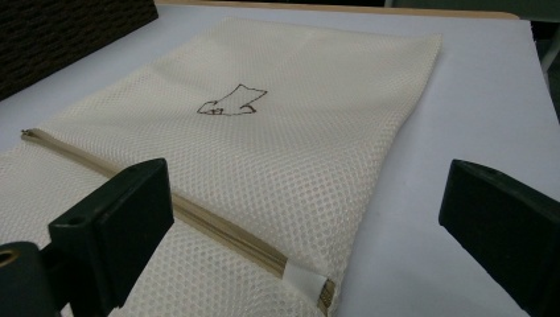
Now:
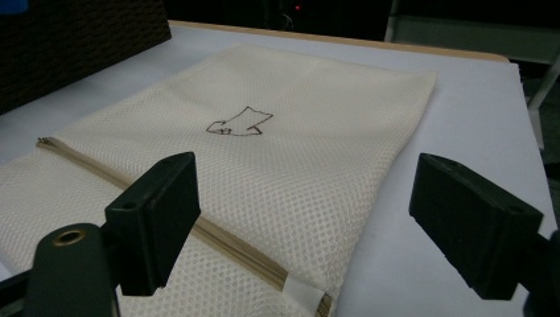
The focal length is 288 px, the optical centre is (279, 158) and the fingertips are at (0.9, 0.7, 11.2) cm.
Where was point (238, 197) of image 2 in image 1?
[231, 180]
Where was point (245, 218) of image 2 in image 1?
[239, 203]
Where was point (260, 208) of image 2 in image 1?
[255, 190]
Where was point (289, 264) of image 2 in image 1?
[288, 250]
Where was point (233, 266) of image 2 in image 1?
[229, 253]
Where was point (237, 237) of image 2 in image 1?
[232, 223]
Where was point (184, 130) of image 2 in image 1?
[174, 112]
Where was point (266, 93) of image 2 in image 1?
[259, 68]
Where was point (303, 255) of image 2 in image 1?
[302, 239]
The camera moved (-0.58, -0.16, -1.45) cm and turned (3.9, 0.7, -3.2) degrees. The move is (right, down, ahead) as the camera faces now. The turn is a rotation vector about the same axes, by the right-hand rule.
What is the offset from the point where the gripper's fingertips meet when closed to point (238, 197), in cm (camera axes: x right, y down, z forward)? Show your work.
Same point in image 1: (231, 180)
Lens distortion: small
Without the rotation = (231, 180) rotated by (-3.9, -0.7, 3.2) degrees = (225, 197)
Disparity in x = 225 - 238 = -13 px
Pixels from centre = 225 - 279 = -54 px
Depth = (focal length * move right - pixels from centre * move ahead) / disparity = (288 * (-0.58) - (-54) * (-1.45)) / (-13) = (-167.04 - 78.3) / (-13) = -245.34 / (-13) = 18.9 cm
Right of the camera = (x - centre x) * depth / focal length = (238 - 279) * 18.9 / 288 = -2.7 cm
Down from the camera = (y - centre y) * depth / focal length = (197 - 158) * 18.9 / 288 = 2.6 cm
Offset = (right, down, depth) - fingertips = (-2.7, 2.6, 18.9) - (0.9, 0.7, 11.2) = (-3.6, 1.9, 7.7) cm
Would the fingertips close on that exact spot? no
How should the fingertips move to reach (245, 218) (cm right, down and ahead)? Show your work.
Same point in image 1: (239, 203)
Lens distortion: small
Without the rotation = (239, 203) rotated by (-3.9, -0.7, 3.2) degrees = (232, 221)
Disparity in x = 232 - 245 = -13 px
Pixels from centre = 232 - 279 = -47 px
Depth = (focal length * move right - pixels from centre * move ahead) / disparity = (288 * (-0.58) - (-47) * (-1.45)) / (-13) = (-167.04 - 68.15) / (-13) = -235.19 / (-13) = 18.1 cm
Right of the camera = (x - centre x) * depth / focal length = (245 - 279) * 18.1 / 288 = -2.1 cm
Down from the camera = (y - centre y) * depth / focal length = (218 - 158) * 18.1 / 288 = 3.8 cm
Offset = (right, down, depth) - fingertips = (-2.1, 3.8, 18.1) - (0.9, 0.7, 11.2) = (-3.0, 3.1, 6.9) cm
Would the fingertips close on that exact spot? no
